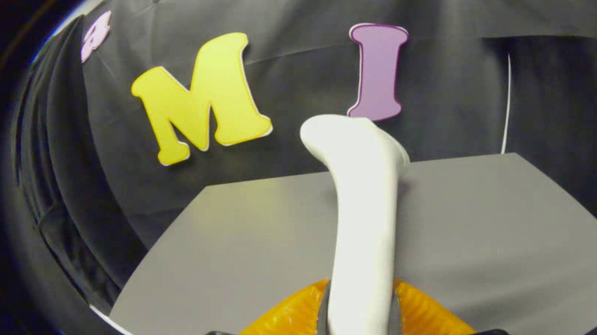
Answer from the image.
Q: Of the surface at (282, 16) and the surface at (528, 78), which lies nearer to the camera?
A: the surface at (528, 78)
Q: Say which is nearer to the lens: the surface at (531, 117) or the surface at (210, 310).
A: the surface at (210, 310)
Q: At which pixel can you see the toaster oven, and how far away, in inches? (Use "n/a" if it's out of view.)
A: n/a
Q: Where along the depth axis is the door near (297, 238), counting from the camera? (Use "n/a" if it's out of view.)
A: n/a
